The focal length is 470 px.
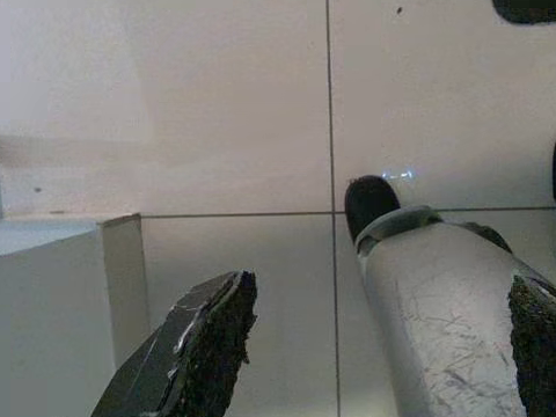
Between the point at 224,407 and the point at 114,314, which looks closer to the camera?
the point at 224,407

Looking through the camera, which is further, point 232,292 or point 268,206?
point 268,206

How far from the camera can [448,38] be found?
0.574m

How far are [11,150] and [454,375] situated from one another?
0.706 metres

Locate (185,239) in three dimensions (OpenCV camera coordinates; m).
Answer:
(-0.126, 0.042, 0.658)

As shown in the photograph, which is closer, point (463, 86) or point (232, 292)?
point (232, 292)

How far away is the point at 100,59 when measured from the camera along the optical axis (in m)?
0.642

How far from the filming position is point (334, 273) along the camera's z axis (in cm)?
63.6

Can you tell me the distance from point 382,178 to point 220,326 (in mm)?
535

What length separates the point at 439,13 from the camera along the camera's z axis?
57.1cm

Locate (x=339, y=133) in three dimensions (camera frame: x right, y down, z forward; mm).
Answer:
(82, -97, 612)

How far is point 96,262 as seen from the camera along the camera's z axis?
59.4 centimetres

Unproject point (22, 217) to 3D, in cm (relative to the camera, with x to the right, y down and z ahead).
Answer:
(-35.9, 1.2, 68.8)

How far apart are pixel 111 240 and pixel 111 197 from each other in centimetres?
7.7

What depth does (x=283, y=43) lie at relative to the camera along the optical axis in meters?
0.605

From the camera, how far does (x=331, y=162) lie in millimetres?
620

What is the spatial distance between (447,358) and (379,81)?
0.518 m

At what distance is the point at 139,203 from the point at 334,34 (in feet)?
1.130

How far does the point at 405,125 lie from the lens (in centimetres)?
59.6

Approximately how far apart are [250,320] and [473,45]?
57.1cm

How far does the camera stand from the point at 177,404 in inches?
2.88
